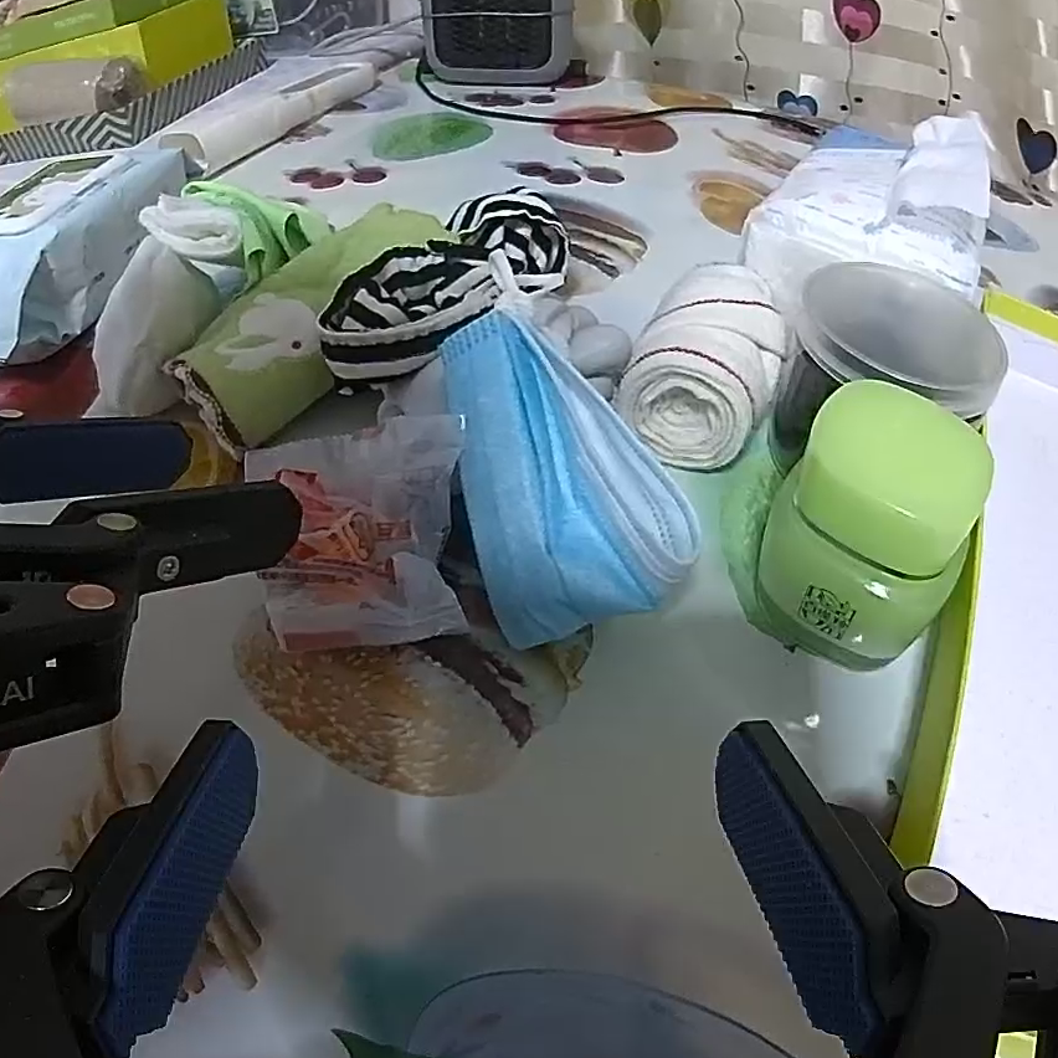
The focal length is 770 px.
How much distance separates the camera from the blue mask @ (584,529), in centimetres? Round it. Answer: 17 centimetres
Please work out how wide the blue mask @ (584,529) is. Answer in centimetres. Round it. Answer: 4 centimetres
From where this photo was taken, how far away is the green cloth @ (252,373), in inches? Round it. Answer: 9 inches
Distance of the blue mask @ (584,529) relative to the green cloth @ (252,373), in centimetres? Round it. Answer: 13 centimetres
